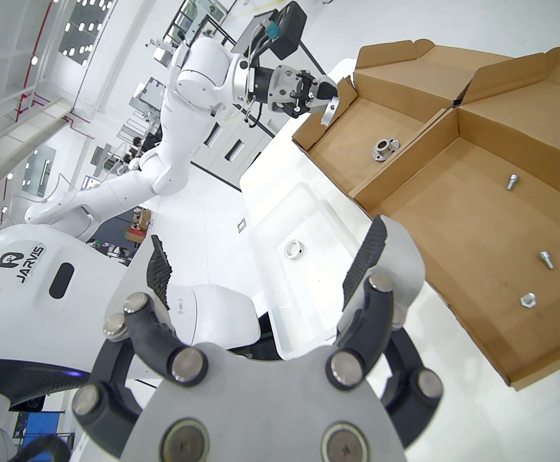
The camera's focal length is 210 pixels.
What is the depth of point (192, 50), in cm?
35.3
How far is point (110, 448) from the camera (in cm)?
4.8
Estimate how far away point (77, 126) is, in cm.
507.7
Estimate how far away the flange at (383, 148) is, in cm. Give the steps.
True span ≈ 5.8 cm
Endpoints: (373, 158), (395, 139)
Apparent span = √((395 − 373)² + (158 − 139)²) = 29 px
Depth = focal length × true span / apparent span = 210 × 5.8 / 29 = 42.0 cm
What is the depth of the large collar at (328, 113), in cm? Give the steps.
True span ≈ 5.1 cm
Endpoints: (324, 125), (336, 96)
Apparent span = √((336 − 324)² + (125 − 96)²) = 31 px
Depth = focal length × true span / apparent span = 210 × 5.1 / 31 = 34.5 cm
